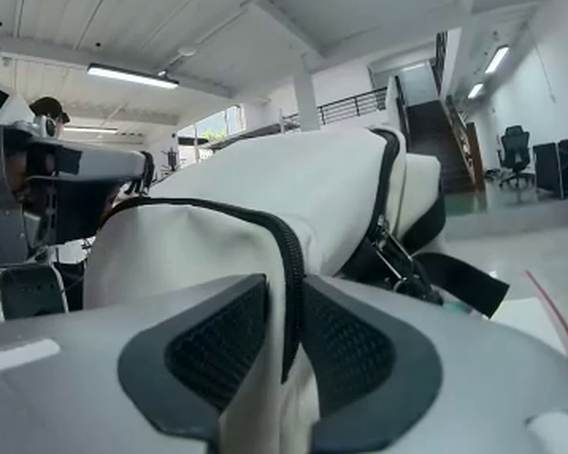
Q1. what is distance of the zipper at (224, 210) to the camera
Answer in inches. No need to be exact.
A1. Its depth is about 5 inches.

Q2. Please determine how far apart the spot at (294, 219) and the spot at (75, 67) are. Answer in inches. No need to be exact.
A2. Somewhere around 136 inches.

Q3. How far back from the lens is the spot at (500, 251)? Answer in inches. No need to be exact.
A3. Around 79 inches.

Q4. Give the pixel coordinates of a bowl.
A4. There isn't a bowl in this view.

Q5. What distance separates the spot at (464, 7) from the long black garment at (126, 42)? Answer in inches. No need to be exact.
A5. I don't see a long black garment.

